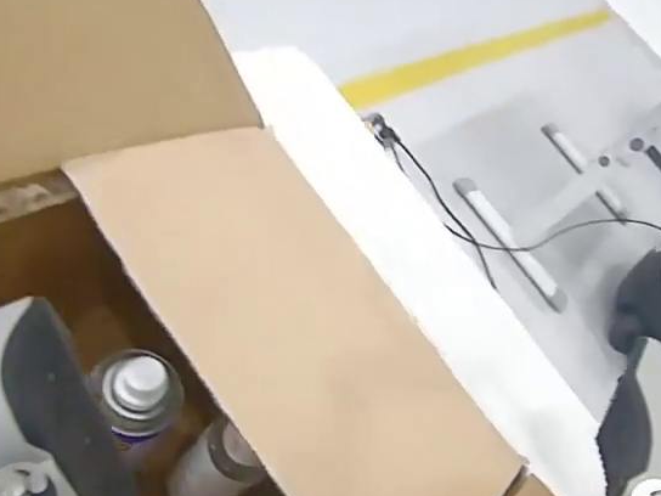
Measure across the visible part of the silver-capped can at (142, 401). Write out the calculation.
Physical span ~ 4.5 cm
Opposite edges: (118, 352), (160, 436)
Span in pixels = sqrt((160 - 118)**2 + (436 - 352)**2) = 94 px
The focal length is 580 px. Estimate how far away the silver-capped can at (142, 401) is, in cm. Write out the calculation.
Distance = focal length * physical span / span in pixels = 580 * 4.5 / 94 = 27.8 cm
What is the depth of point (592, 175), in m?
1.459
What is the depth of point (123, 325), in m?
0.384
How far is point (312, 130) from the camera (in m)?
0.578
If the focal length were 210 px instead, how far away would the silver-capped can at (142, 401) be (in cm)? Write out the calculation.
Distance = focal length * physical span / span in pixels = 210 * 4.5 / 94 = 10.1 cm
